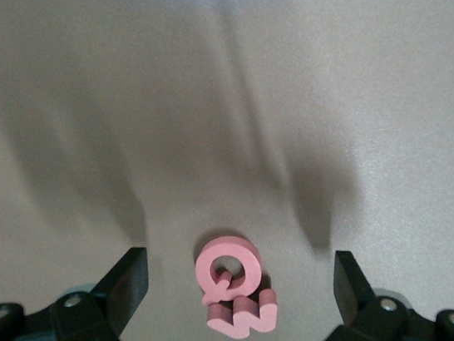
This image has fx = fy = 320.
Input: Work out how the tool tip must move in its own frame to touch the pink zigzag letter at (249, 315). Roughly is fine.
Output: 4 mm right, 19 mm down, 12 mm back
